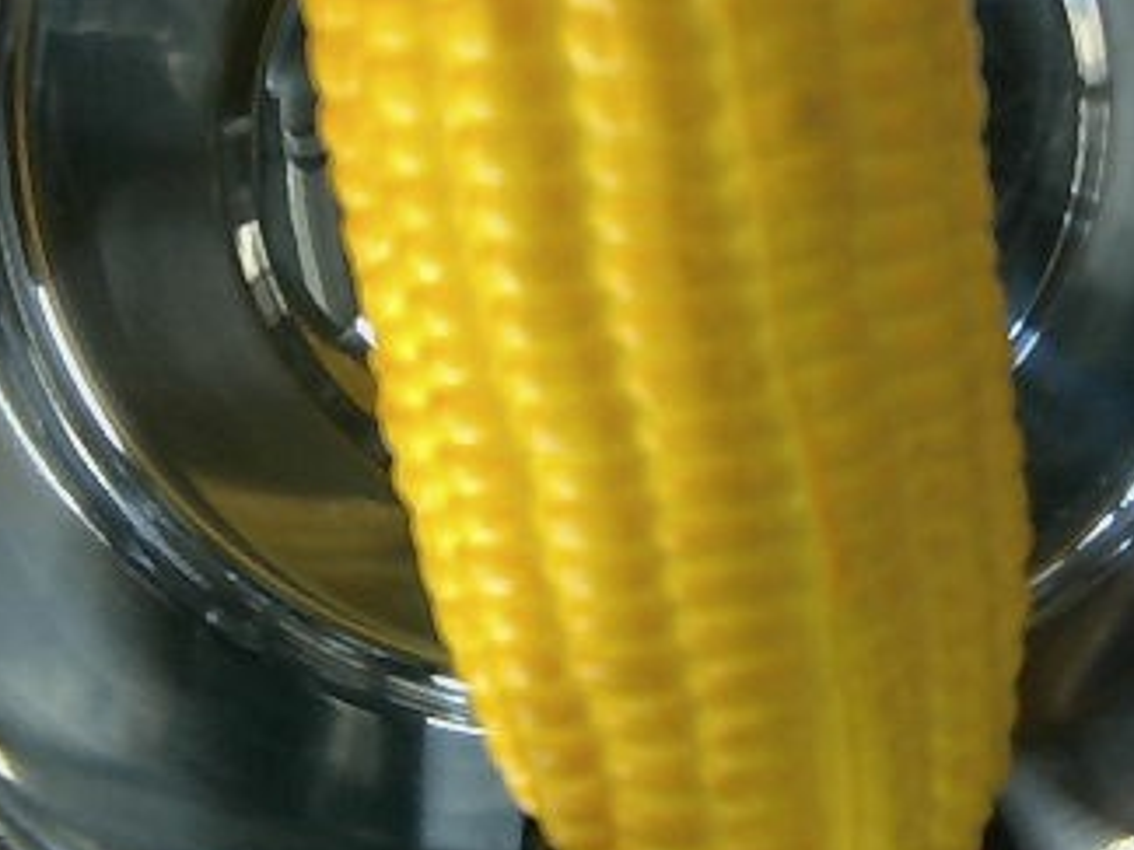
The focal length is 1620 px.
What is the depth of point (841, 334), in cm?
10.8
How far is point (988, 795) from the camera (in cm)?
12.6
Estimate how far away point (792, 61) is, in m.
0.10
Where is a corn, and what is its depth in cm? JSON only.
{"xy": [642, 22], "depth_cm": 10.2}
